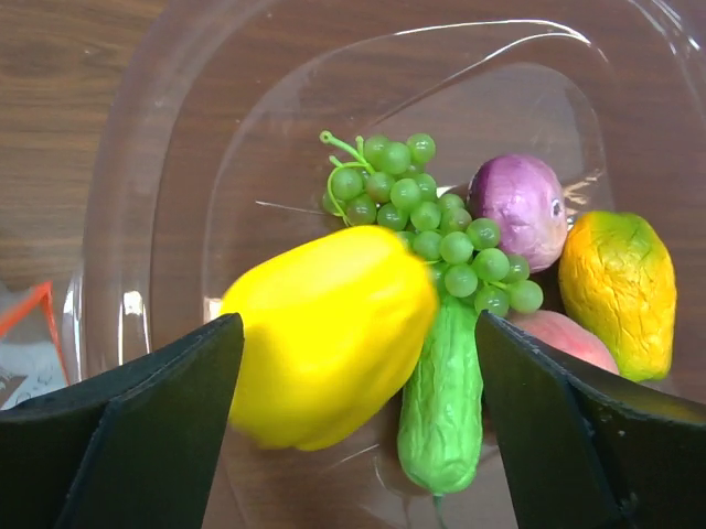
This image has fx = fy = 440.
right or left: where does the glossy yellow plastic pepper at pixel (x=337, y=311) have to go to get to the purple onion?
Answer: right
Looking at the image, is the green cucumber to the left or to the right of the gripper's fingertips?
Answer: right
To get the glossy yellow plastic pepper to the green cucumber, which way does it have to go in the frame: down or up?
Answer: down
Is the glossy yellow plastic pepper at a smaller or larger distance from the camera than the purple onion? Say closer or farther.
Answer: closer
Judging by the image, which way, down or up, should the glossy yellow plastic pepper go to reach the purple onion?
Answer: up
